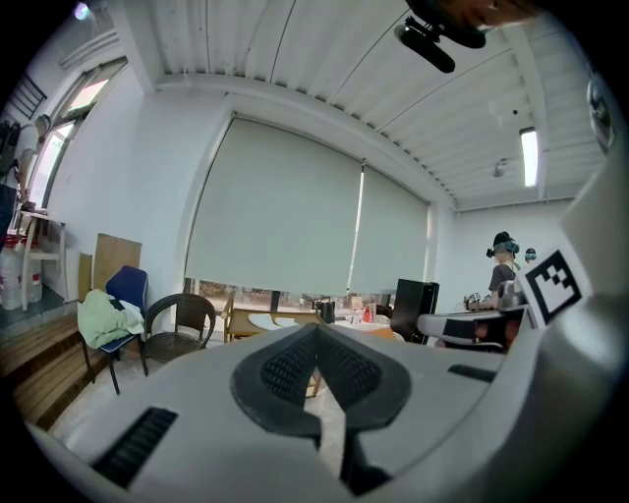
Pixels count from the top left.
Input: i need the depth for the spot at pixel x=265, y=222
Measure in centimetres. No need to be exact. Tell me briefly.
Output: Relative to the camera, the spot at pixel x=265, y=222 sits at a depth of 142 cm.
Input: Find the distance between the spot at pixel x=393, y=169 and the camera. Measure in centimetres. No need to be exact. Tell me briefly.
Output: Looking through the camera, the spot at pixel x=393, y=169 is about 199 cm away.
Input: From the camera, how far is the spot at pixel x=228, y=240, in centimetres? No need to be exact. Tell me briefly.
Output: From where the picture was taken, the spot at pixel x=228, y=240 is about 128 cm away.
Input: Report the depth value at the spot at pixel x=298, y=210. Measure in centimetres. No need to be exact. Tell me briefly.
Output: The estimated depth of the spot at pixel x=298, y=210 from the camera is 154 cm.
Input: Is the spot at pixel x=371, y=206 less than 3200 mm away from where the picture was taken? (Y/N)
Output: Y.
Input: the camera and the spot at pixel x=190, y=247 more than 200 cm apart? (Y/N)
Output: N.
